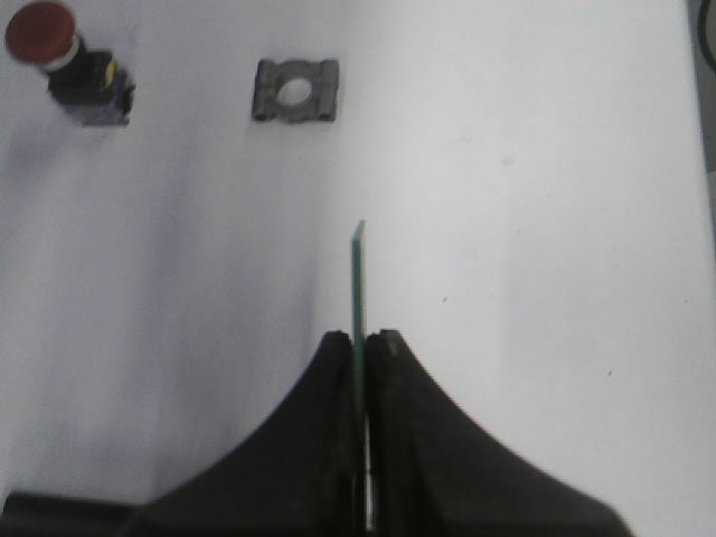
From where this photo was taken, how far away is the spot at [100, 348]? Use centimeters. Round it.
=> I'd say 32 centimeters.
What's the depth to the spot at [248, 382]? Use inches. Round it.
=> 12 inches, roughly.
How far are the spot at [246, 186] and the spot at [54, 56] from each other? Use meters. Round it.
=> Around 0.12 meters.
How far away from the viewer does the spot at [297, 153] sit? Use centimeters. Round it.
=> Depth: 34 centimeters.
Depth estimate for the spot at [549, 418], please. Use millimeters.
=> Roughly 287 millimeters.
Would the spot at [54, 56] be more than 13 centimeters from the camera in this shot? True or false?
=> True.
